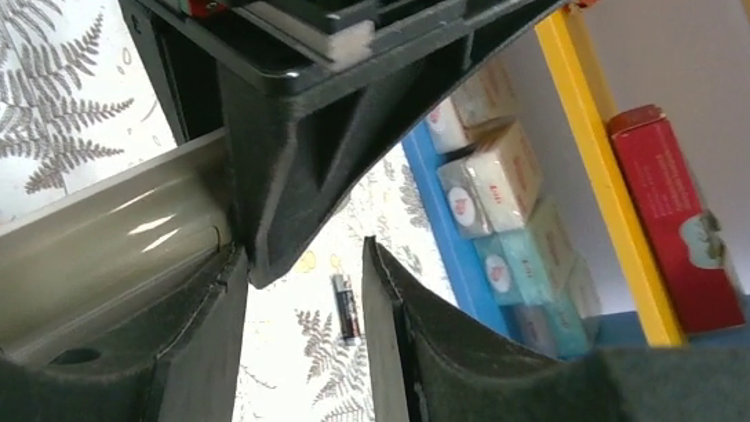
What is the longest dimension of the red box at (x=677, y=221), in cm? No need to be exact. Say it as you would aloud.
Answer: Nineteen centimetres.
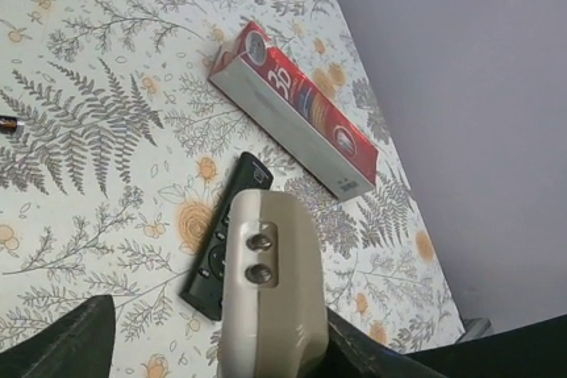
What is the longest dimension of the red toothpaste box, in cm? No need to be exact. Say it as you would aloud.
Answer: Twenty centimetres.
